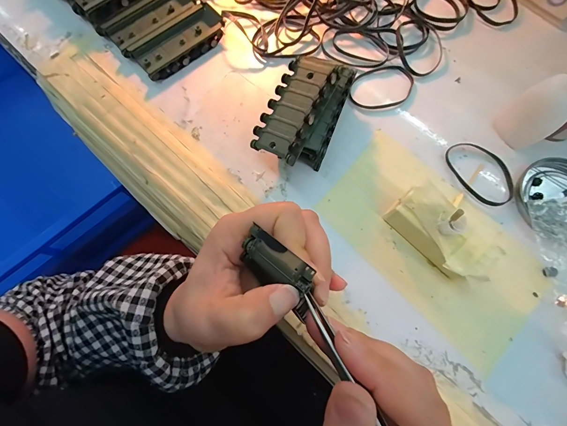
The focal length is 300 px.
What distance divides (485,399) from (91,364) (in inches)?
12.23

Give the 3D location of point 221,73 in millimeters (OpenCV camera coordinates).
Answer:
(-66, -148, 318)

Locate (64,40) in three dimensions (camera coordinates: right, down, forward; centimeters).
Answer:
(-24.3, -19.2, 33.1)

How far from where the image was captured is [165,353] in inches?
7.95

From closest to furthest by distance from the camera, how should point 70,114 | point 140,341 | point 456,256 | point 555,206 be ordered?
point 140,341
point 456,256
point 555,206
point 70,114

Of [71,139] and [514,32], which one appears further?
[71,139]

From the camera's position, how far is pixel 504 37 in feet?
1.082

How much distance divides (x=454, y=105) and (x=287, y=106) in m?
0.183

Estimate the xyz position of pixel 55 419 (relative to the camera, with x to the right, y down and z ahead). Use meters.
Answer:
(-0.180, 0.163, 0.235)

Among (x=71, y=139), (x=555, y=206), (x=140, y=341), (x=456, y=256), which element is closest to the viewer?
(x=140, y=341)

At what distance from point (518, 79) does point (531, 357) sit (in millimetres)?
271

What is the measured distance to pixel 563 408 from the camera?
0.229 m

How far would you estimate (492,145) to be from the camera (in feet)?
0.959

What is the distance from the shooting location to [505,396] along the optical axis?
0.232 meters

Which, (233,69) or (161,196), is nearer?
(161,196)

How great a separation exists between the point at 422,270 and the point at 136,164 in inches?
10.96

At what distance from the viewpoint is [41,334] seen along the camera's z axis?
0.246 metres

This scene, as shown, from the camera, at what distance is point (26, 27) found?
33.7 cm

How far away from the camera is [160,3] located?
330 mm

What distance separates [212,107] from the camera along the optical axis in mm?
306

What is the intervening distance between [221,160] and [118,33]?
0.187 metres

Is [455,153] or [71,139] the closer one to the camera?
[455,153]

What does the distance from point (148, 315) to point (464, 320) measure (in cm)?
24.2
